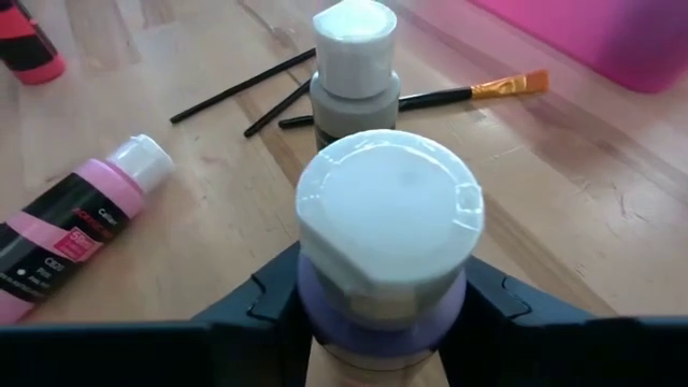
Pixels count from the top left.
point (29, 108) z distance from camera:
0.242 m
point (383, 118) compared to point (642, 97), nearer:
Point (383, 118)
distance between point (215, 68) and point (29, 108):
0.129 m
